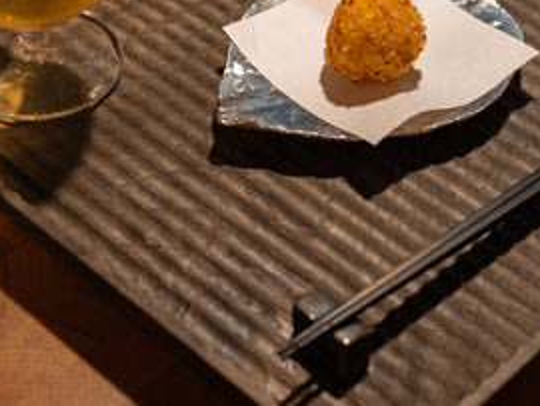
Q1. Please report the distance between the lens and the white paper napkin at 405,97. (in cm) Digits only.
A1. 63.9

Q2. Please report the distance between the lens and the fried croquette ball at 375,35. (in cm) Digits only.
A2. 62.7

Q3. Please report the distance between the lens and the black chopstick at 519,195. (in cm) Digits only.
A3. 60.6

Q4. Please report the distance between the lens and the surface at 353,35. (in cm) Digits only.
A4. 63.1

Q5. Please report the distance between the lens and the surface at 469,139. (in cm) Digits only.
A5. 64.1

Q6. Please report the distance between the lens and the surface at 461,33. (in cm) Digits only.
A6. 66.6

